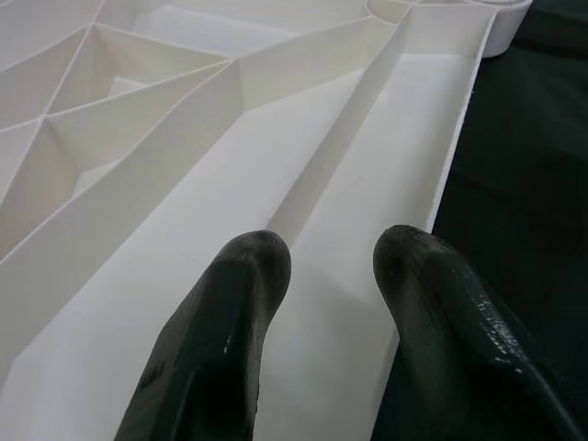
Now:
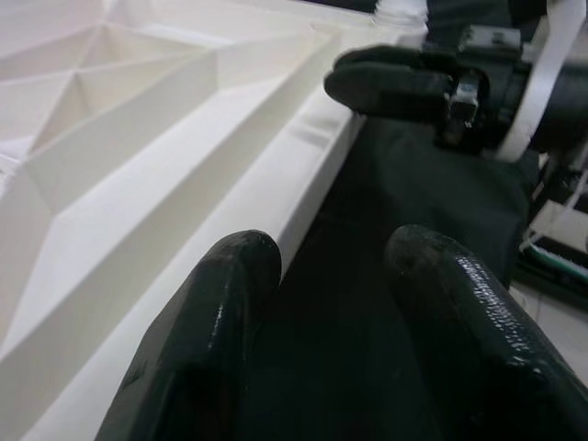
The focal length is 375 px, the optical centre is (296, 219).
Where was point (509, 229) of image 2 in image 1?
out of view
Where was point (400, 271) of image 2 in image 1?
on the gripper
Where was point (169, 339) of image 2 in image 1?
on the gripper
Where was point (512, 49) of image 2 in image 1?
out of view
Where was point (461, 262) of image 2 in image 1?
on the gripper
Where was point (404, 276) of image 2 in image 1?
on the gripper
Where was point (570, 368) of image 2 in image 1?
on the gripper
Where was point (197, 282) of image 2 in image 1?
on the gripper
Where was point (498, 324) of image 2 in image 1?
on the gripper
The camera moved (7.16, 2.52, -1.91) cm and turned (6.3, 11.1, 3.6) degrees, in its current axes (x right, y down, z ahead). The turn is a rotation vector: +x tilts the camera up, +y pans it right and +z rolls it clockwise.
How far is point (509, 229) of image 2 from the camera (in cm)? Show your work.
Same point in image 1: out of view, so can't triangulate
Depth by eye ≈ 26.7 cm
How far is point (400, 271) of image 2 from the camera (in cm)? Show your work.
Same point in image 1: it moves with the camera, so can't triangulate
Depth by eye ≈ 9.0 cm
